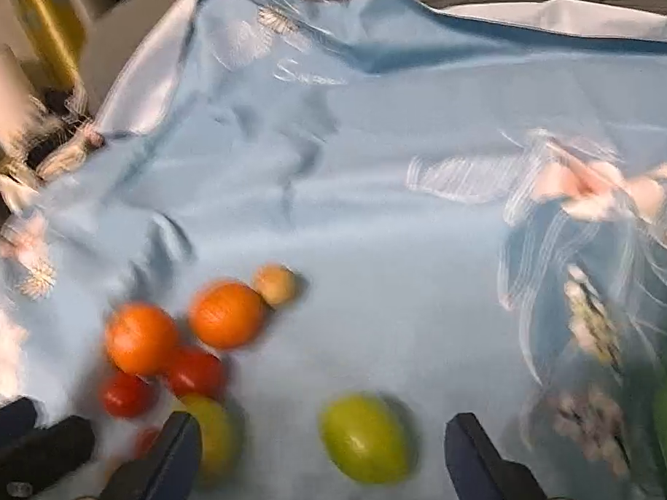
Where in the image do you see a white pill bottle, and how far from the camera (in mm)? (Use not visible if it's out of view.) not visible
Before the grasp: does the green fruit at 366,438 fit within a 60 mm grip aperture? Return a boolean. (Use not visible if it's out of view.) True
